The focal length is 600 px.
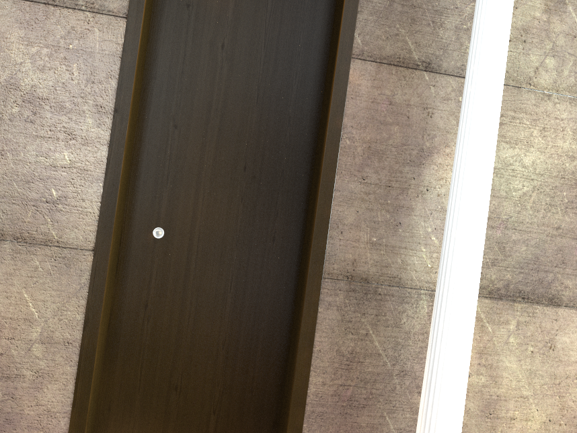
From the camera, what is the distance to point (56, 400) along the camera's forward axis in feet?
8.39

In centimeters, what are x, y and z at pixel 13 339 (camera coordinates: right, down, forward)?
(-114, 51, 253)

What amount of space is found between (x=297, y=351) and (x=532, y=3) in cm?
197

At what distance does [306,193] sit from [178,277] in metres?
0.73

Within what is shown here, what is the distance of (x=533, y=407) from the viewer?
2.84 meters

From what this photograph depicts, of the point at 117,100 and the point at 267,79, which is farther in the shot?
the point at 267,79

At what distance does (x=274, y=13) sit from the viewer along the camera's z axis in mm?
2861

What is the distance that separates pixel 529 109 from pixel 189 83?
5.31ft

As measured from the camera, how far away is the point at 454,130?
2.75 meters

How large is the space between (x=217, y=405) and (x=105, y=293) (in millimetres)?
780

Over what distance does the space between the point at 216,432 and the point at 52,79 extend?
177 cm

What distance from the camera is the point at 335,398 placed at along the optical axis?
2.71m

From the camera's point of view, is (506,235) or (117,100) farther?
(506,235)

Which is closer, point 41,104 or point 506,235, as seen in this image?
point 41,104

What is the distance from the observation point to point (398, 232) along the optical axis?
2726 mm

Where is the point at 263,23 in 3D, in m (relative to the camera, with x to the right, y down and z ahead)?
(-0.12, -0.93, 2.86)

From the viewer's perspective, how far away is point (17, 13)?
2.49 metres

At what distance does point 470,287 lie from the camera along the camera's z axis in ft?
8.05

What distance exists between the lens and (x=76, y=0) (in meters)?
2.52

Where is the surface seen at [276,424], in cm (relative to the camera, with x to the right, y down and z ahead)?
(-6, 101, 292)

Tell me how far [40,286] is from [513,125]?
2.24 m
